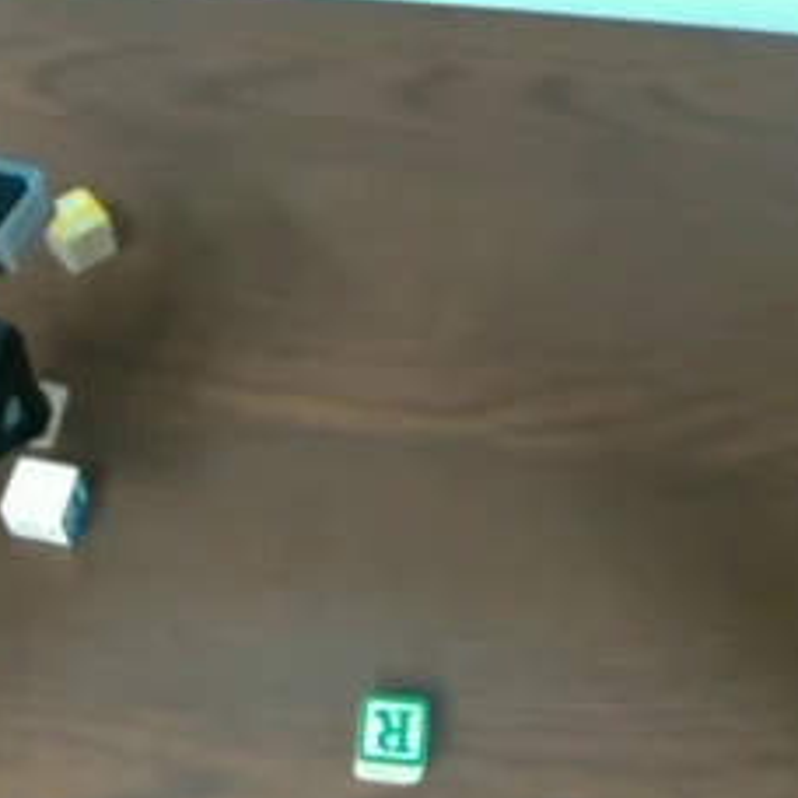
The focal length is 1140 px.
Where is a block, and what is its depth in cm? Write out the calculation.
Pixel: (397, 715)
Opposite edges: (392, 694), (392, 782)
Size in pixels = 782 - 694 = 88 px
Real size ~ 3.6 cm
Depth = focal length * real size / size in pixels = 1140 * 3.6 / 88 = 46.6 cm
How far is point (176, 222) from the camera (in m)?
0.676
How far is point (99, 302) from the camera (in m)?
0.642
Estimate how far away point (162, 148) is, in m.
0.707
